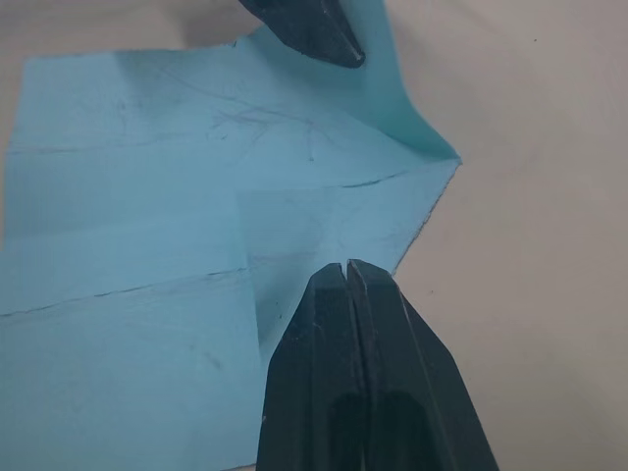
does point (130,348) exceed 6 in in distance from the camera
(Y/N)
N
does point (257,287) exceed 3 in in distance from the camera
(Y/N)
Y
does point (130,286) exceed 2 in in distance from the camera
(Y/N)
Y
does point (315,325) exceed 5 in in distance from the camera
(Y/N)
N
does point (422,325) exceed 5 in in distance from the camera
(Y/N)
N
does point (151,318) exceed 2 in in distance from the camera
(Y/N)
Y
